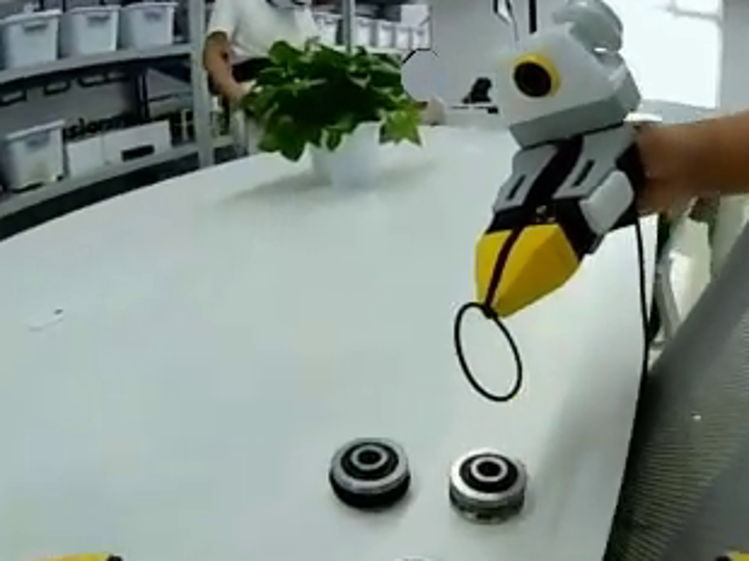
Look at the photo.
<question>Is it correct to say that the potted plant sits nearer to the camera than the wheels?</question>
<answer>no</answer>
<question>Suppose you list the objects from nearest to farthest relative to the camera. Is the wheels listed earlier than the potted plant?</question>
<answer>yes</answer>
